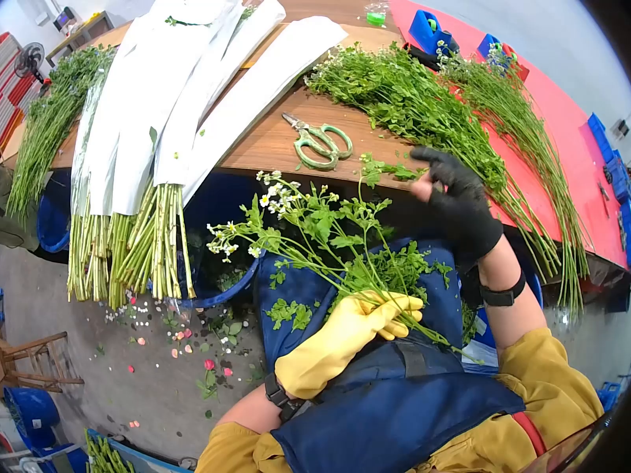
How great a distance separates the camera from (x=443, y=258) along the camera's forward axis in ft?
1.65

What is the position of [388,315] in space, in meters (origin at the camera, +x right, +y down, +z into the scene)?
(0.097, 0.103, 0.297)

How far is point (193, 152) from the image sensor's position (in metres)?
0.37

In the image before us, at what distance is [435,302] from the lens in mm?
454

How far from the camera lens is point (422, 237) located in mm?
544

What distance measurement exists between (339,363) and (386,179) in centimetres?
30.3

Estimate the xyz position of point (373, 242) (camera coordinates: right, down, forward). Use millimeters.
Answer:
(132, 14, 541)

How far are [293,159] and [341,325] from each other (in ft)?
0.92

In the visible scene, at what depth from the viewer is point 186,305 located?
1.842ft

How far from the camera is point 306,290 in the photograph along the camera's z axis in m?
0.51

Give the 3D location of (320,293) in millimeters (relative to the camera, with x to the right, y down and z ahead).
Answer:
(11, 120, 503)

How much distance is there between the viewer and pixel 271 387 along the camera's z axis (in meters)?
0.28

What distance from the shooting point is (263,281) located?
53.2 centimetres

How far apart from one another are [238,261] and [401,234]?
72.5 centimetres

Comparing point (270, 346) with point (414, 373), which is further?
point (270, 346)

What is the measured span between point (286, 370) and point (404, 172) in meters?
0.36

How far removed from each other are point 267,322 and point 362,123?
0.45 meters

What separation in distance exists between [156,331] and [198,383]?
349 millimetres

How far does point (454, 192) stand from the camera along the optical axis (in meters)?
0.25
